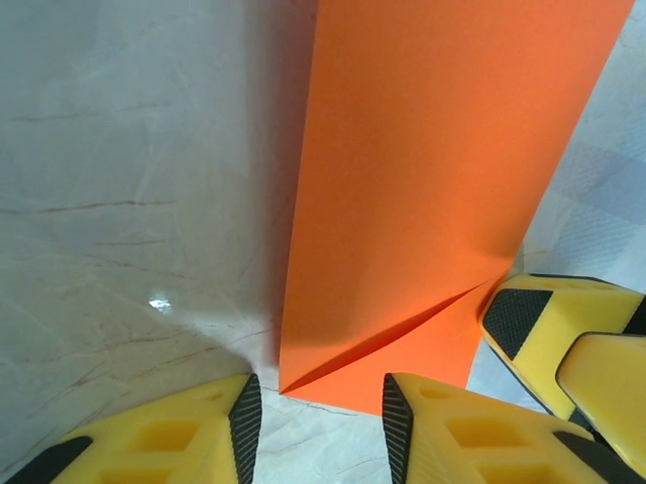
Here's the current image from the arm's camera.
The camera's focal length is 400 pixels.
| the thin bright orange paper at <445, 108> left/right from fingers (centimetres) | 2.7 to the right |
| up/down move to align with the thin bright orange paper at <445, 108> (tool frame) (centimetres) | 6.1 up |
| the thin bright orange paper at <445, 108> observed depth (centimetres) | 8.5 |
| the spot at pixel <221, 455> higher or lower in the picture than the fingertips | lower |
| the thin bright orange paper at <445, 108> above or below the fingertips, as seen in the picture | above |
